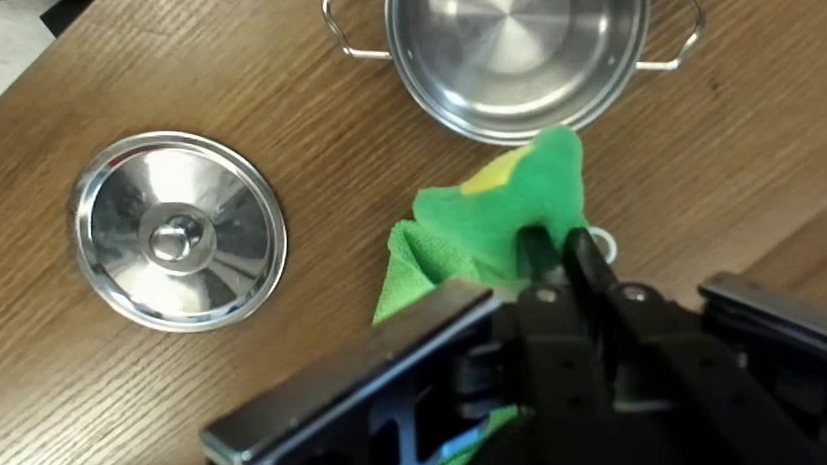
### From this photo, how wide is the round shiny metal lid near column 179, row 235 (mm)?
97 mm.

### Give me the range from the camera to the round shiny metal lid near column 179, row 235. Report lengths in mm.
283 mm.

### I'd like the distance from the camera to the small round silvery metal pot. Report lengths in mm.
258 mm.

